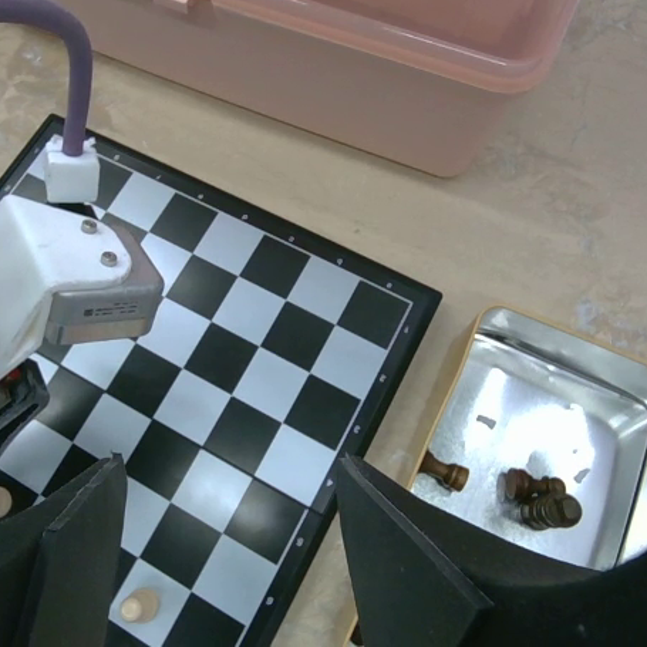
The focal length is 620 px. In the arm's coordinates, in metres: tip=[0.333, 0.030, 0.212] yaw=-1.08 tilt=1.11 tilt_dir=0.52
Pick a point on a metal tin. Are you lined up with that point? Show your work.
Metal tin: at (563, 411)
Going straight down, the gripper lands at: (259, 515)
Offset right in the picture ≈ 0.170 m
Offset up in the picture ≈ 0.052 m
Picture right, in the arm's axes = (cos(yaw), sin(yaw)) = (cos(-1.08), sin(-1.08)) = (0.471, -0.882)
Picture up, in the arm's axes = (-sin(yaw), cos(yaw)) = (0.882, 0.471)
Move = offset right × picture right + offset up × picture up = 0.170 × (0.471, -0.882) + 0.052 × (0.882, 0.471) = (0.126, -0.125) m
Goal = tip + move = (0.333, 0.030) + (0.126, -0.125) = (0.459, -0.095) m
Length of the move = √(0.126² + (-0.125)²) = 0.177 m
Lined up (within 0.02 m)? 0.177 ≥ 0.02, so no
